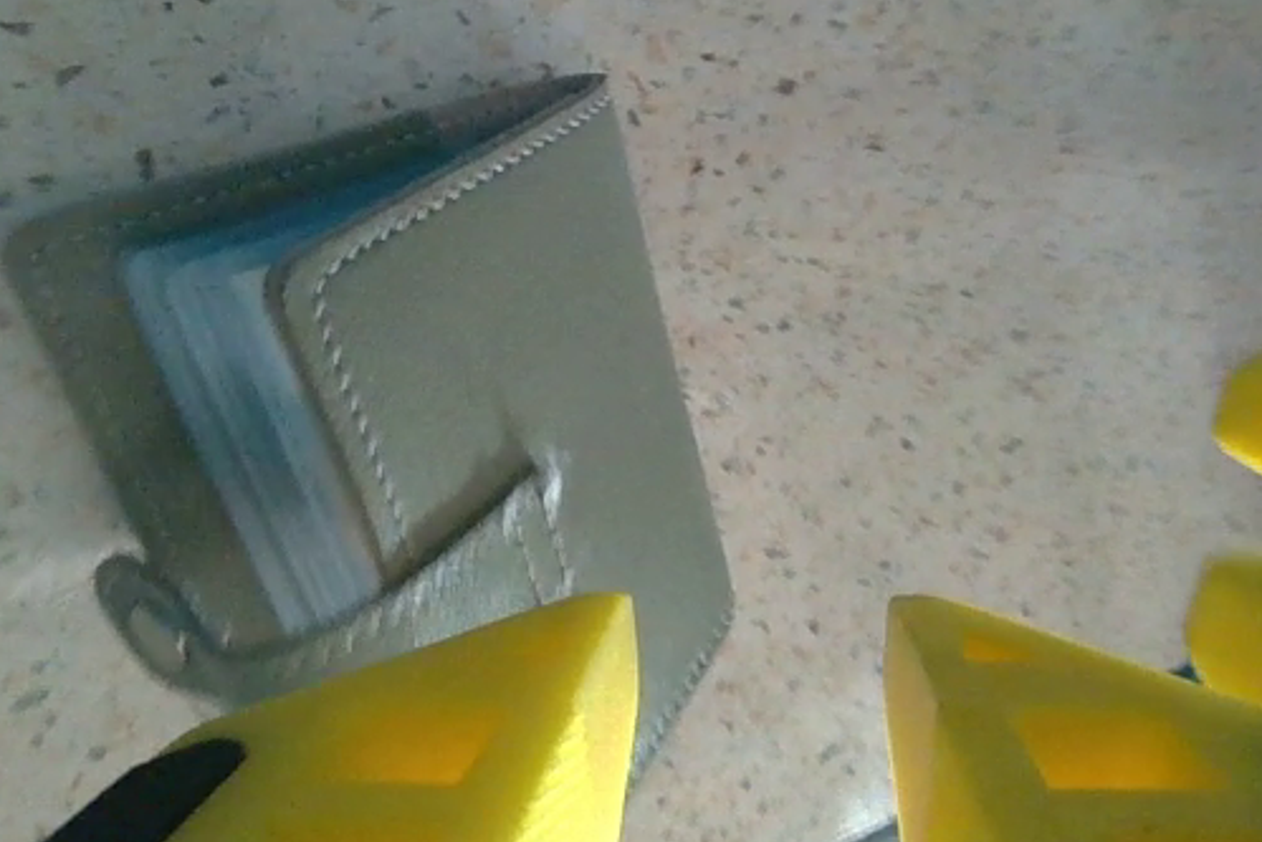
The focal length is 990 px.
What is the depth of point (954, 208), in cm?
21.2
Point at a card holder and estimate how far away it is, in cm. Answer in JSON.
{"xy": [474, 335], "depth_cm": 12.4}
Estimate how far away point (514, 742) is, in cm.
6.3
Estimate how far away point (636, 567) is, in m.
0.157
